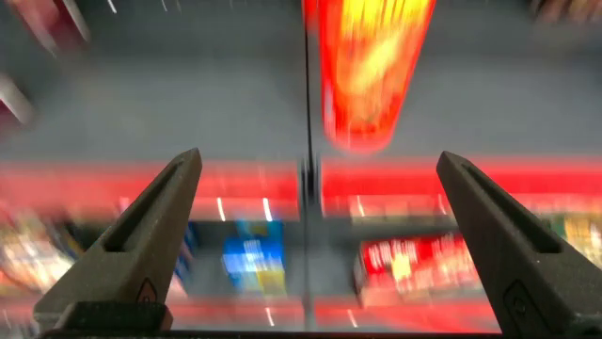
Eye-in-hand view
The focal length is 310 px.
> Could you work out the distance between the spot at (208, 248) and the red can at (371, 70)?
Approx. 20.2 inches
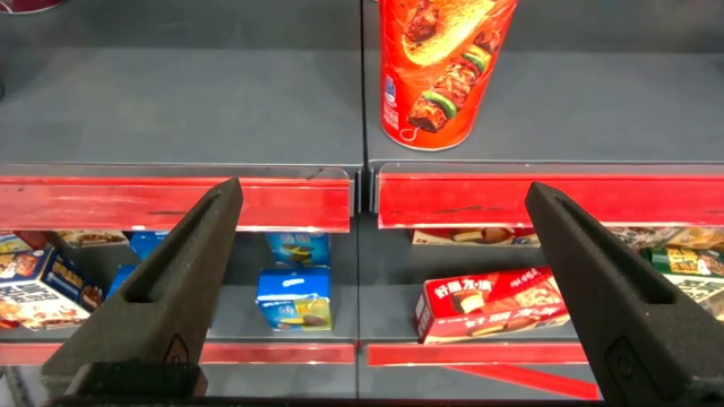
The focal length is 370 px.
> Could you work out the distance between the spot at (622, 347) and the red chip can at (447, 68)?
Approx. 6.3 inches
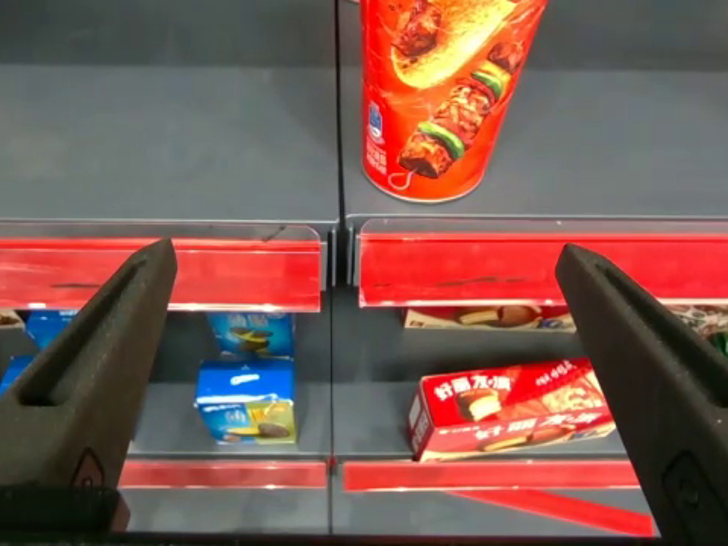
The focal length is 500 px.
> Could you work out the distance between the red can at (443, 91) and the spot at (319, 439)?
Approx. 17.6 inches
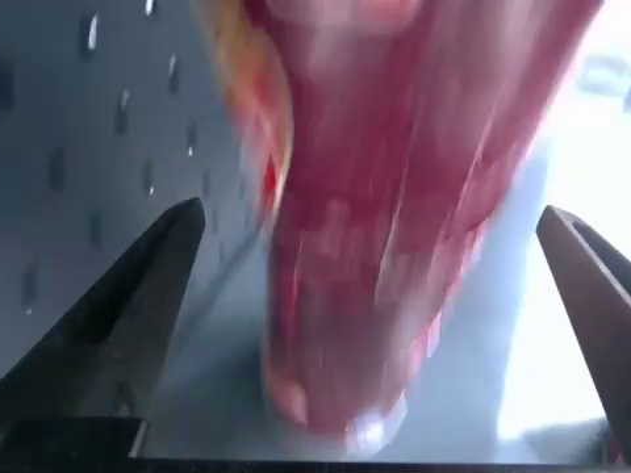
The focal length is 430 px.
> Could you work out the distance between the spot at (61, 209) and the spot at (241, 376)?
Approx. 4.2 inches
